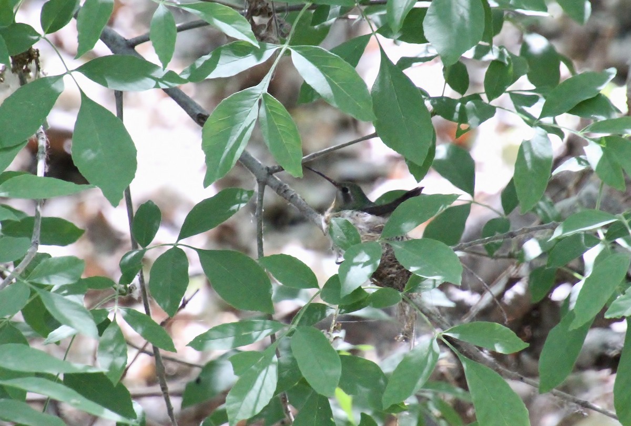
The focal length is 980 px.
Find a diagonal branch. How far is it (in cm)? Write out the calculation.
Position in the image: (199, 115)
Edge pixels: (103, 30), (321, 225)
Size in the image = √((321 - 103)² + (225 - 30)²) = 292 px
Real size ≈ 18.4 cm
Distance = focal length · real size / size in the image = 980 · 18.4 / 292 = 61.8 cm
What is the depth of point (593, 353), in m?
0.915
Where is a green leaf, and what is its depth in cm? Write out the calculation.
Position in the image: (401, 113)
Edge pixels: (381, 50), (420, 163)
Size in the image = √((420 - 381)² + (163 - 50)²) = 120 px
Real size ≈ 6.0 cm
Distance = focal length · real size / size in the image = 980 · 6.0 / 120 = 49.0 cm
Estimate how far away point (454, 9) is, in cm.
44.4
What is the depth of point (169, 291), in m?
0.526
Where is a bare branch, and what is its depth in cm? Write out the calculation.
Position in the image: (326, 151)
Edge pixels: (269, 172), (376, 134)
Size in the image = √((376 - 269)² + (172 - 134)²) = 114 px
Real size ≈ 7.0 cm
Distance = focal length · real size / size in the image = 980 · 7.0 / 114 = 60.2 cm
